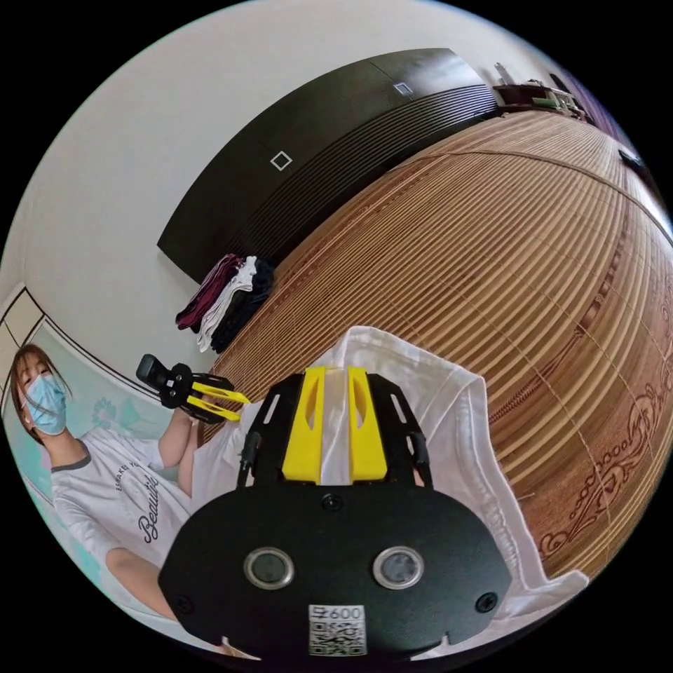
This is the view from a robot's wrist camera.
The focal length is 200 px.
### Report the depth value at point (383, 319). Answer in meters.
0.304 m

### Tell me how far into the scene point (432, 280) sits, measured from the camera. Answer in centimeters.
26.9 cm

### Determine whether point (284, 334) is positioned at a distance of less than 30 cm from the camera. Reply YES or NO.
NO

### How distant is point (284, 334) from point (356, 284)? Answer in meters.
0.228 m

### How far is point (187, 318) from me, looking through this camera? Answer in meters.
0.696 m

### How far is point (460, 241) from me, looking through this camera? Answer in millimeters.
258 mm

